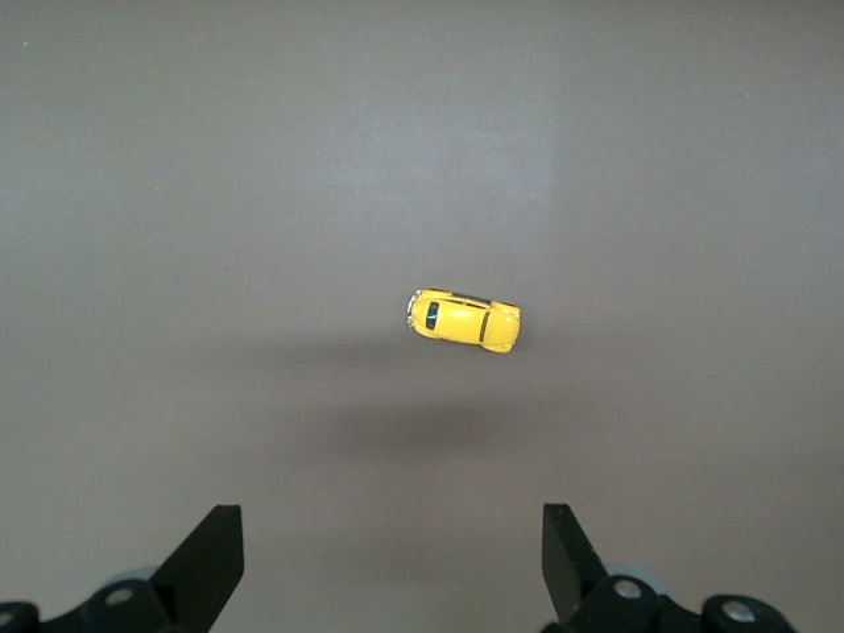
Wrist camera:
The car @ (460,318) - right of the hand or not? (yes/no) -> Yes
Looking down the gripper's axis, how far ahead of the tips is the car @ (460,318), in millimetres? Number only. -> 312
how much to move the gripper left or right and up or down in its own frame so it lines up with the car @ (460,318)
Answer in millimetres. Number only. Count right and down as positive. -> (42, -39)
